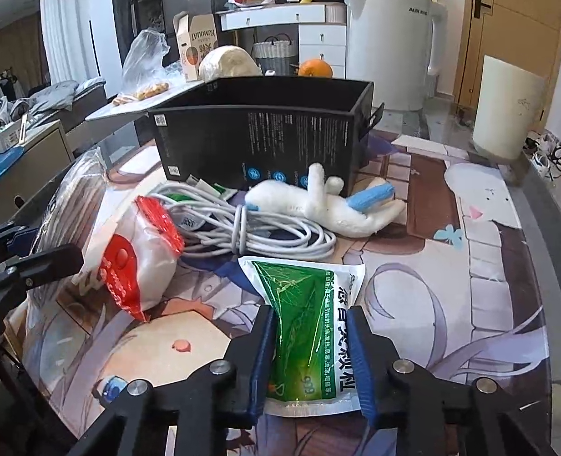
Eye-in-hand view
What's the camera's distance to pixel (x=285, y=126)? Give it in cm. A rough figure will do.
18
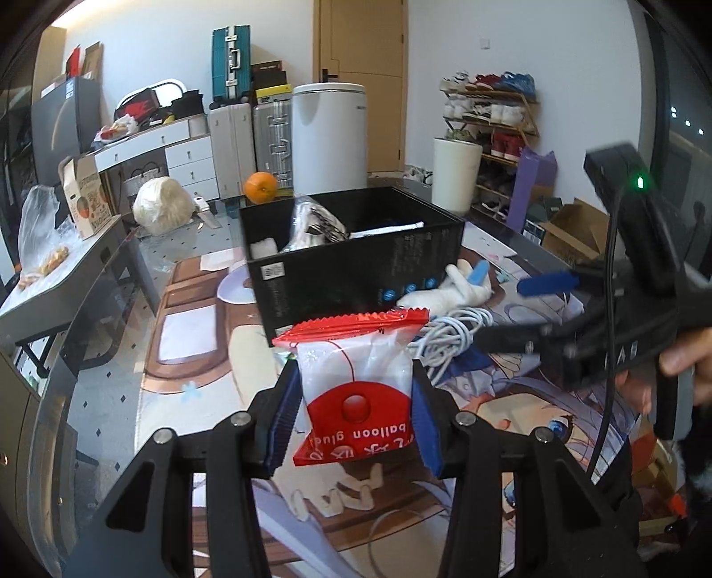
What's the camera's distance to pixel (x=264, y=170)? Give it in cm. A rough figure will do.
174
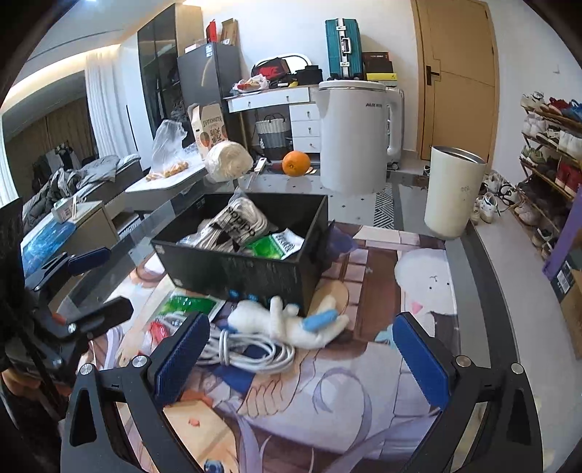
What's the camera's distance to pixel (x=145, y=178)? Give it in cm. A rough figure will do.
114
